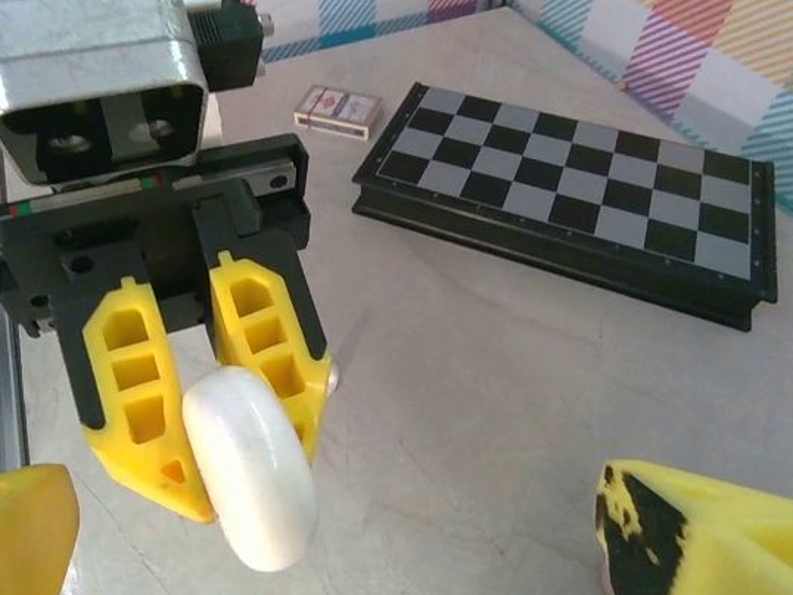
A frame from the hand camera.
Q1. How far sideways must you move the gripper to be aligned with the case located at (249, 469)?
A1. Estimate: 17 millimetres left.

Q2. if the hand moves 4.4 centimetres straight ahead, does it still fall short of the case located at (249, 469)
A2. nope

